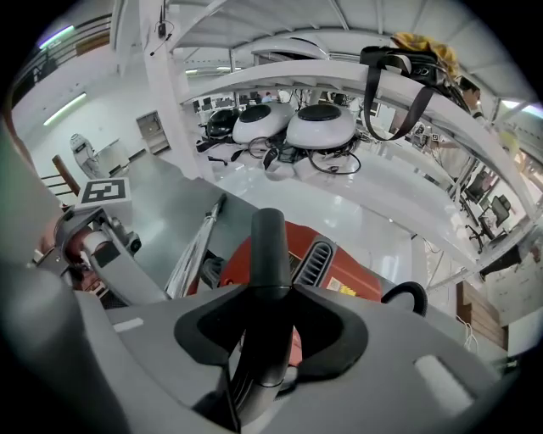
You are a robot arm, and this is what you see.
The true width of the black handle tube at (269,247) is 3.2 cm.
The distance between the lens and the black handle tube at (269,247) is 10.5 cm.
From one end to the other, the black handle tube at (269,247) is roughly 6.7 cm.
